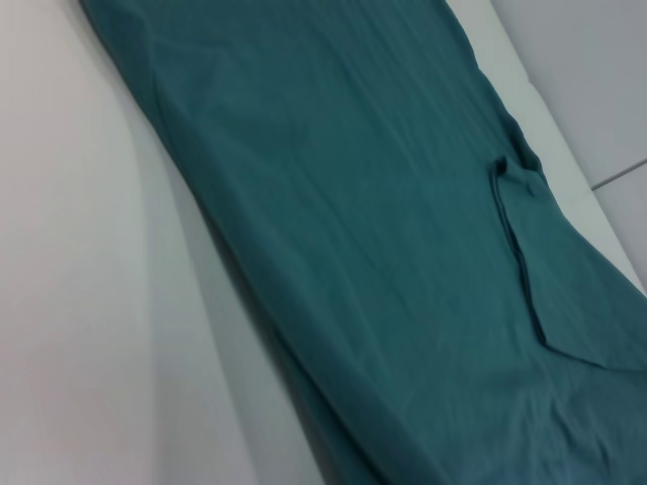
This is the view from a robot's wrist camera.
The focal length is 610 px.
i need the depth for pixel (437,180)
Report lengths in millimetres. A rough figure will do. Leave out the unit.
446
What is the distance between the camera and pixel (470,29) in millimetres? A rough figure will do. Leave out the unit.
789
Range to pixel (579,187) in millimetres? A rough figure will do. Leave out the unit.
846
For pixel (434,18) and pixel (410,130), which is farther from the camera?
pixel (434,18)
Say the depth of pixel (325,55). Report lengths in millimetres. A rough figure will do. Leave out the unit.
401
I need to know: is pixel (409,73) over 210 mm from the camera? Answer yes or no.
Yes
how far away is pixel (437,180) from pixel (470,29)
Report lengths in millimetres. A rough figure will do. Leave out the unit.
425
